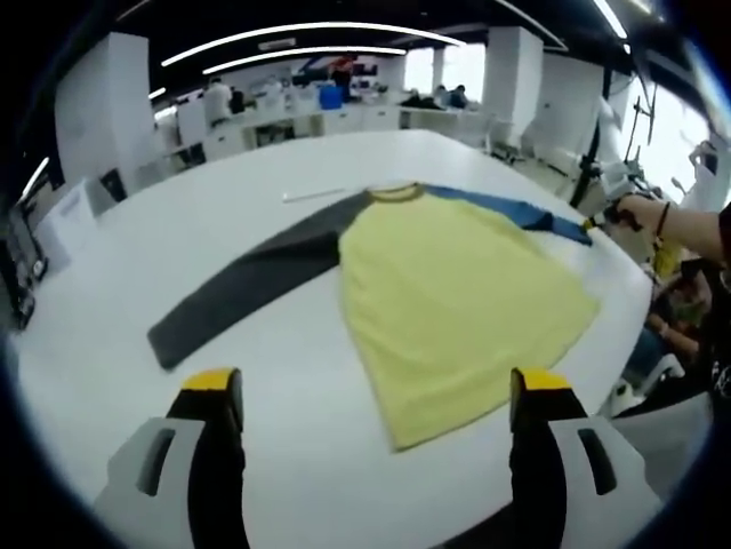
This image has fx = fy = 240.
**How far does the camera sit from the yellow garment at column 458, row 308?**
Roughly 26.7 cm

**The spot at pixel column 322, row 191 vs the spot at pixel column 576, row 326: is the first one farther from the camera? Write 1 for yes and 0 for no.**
1

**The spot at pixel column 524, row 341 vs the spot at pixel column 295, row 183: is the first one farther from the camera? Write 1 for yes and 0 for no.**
0

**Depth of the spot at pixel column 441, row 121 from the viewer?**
Roughly 245.8 cm

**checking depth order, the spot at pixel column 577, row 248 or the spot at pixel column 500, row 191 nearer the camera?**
The spot at pixel column 577, row 248

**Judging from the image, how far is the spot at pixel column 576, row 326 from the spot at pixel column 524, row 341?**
Roughly 10.1 cm

